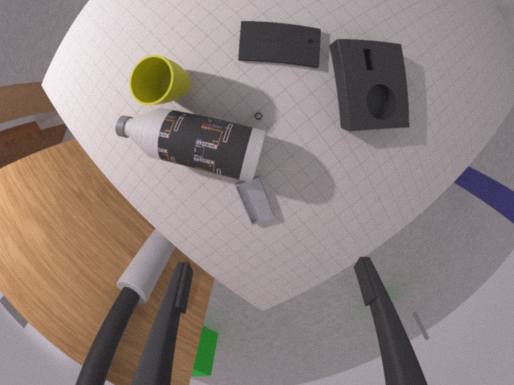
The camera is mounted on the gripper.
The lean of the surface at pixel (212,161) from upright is 71°.
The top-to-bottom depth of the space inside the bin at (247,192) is 10 millimetres.
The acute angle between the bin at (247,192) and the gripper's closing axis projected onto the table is 71°.
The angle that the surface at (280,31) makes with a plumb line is 90°.
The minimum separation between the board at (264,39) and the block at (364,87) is 15 millimetres.
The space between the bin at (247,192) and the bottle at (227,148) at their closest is 11 millimetres.
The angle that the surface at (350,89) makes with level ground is 0°.
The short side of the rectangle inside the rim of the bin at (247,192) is 33 millimetres.
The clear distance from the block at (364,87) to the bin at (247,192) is 134 millimetres.
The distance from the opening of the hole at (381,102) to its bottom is 19 millimetres.
